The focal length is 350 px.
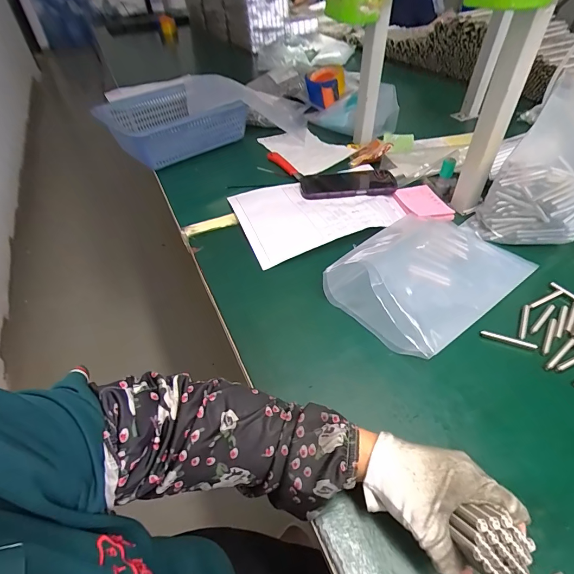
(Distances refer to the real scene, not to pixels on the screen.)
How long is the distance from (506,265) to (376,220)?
7.70 inches

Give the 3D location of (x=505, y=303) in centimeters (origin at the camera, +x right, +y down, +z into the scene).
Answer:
(27.8, 2.0, 45.1)

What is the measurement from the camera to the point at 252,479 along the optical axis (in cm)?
29.8

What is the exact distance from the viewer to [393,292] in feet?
1.328

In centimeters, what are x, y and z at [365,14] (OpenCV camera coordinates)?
(13.3, -46.1, 60.0)

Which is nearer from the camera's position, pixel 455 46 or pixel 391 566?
pixel 391 566

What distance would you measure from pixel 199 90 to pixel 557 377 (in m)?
0.947

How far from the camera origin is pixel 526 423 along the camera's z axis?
0.356 m

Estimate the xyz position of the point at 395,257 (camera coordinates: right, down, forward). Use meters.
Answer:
(0.138, -0.037, 0.449)

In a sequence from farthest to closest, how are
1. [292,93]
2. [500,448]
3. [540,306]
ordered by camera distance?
[292,93]
[540,306]
[500,448]

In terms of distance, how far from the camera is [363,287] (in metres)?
0.472

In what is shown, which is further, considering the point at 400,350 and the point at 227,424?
the point at 400,350

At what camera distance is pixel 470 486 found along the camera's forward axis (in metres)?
0.252

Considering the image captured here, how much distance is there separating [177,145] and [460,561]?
0.769m

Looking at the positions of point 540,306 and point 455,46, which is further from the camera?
point 455,46

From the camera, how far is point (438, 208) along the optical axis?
0.608m

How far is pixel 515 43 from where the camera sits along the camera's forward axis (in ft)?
1.426

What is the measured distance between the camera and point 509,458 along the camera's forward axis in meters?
0.332

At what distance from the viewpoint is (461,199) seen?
1.968ft

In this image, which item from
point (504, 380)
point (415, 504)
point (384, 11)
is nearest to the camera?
point (415, 504)

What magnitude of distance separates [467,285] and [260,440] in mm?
345

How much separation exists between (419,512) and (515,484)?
0.125m

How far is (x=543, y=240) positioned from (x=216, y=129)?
65.9cm
